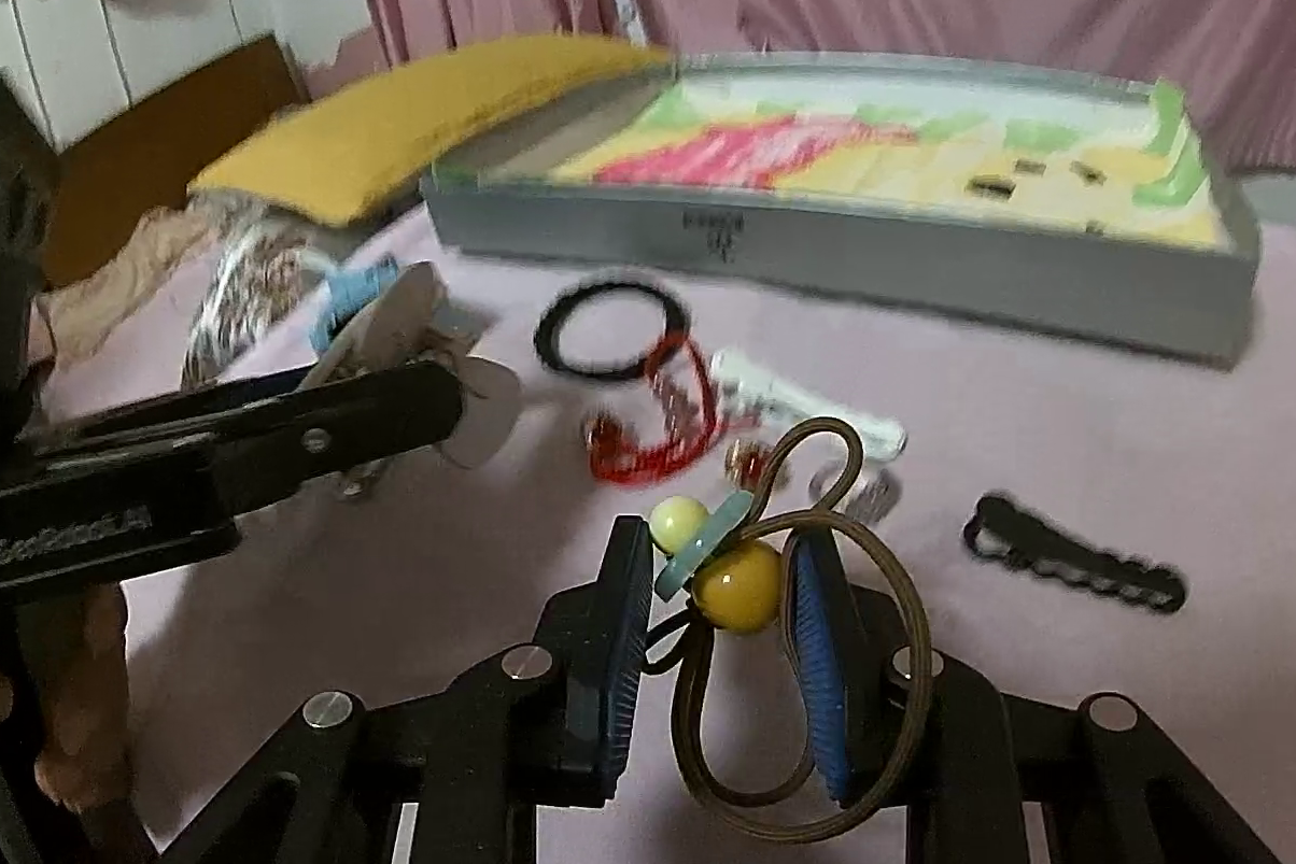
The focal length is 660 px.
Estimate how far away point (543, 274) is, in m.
0.26
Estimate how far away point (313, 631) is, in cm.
13.9
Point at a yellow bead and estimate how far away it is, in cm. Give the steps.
Pixel: (740, 583)
Opposite edges: (703, 614), (780, 570)
Size in the image = √((780 - 703)² + (614 - 570)²) = 89 px
Physical size ≈ 1.5 cm
Distance from the camera = focal length · physical size / size in the image = 660 · 1.5 / 89 = 11.1 cm
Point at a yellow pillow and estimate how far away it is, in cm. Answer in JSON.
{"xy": [357, 146], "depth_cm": 55.4}
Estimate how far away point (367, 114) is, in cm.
60.2
